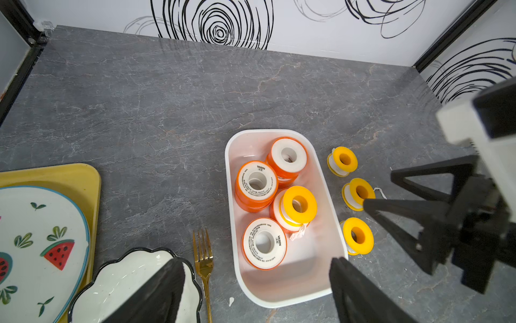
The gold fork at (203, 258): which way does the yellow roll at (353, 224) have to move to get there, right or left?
left
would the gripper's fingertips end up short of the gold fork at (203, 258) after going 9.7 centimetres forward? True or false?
true
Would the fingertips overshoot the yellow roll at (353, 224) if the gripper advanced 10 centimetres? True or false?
false
